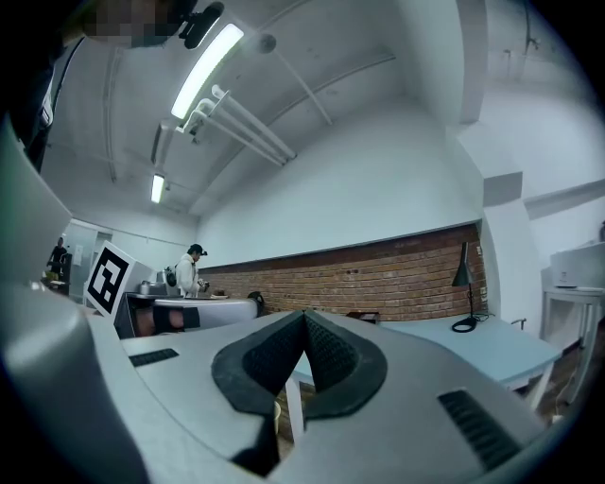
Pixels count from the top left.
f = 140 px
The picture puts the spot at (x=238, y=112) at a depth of 1.28 metres.
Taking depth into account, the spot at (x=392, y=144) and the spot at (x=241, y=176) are 2.65 metres apart.
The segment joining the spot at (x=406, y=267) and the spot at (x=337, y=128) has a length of 1.77 metres.
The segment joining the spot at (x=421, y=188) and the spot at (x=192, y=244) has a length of 5.33 metres.
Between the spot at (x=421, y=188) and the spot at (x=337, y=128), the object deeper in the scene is the spot at (x=337, y=128).
